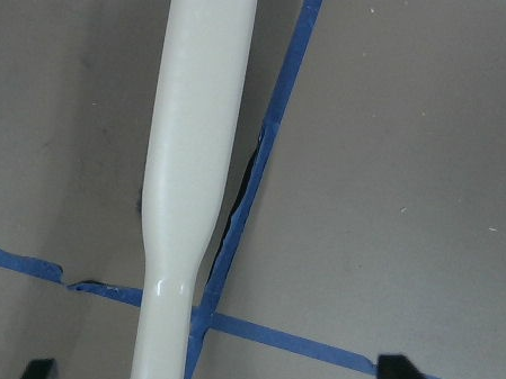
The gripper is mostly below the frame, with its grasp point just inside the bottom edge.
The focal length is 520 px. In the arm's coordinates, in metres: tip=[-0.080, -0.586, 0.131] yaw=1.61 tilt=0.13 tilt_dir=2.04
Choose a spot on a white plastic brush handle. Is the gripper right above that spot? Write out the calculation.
White plastic brush handle: pixel (207, 42)
Going straight down, the gripper lands at: (183, 302)
Offset right in the image ≈ 0.014 m
Offset up in the image ≈ 0.119 m
Image right, in the arm's axes = (cos(yaw), sin(yaw)) = (cos(1.61), sin(1.61)) = (-0.039, 0.999)
Image up, in the arm's axes = (-sin(yaw), cos(yaw)) = (-0.999, -0.039)
Move = offset right * image right + offset up * image up = 0.014 * (-0.039, 0.999) + 0.119 * (-0.999, -0.039) = (-0.119, 0.009) m
Goal = tip + move = (-0.080, -0.586) + (-0.119, 0.009) = (-0.199, -0.577) m
Length of the move = sqrt((-0.119)^2 + 0.009^2) = 0.119 m
Lined up (within 0.02 m)? 0.119 >= 0.02, so no
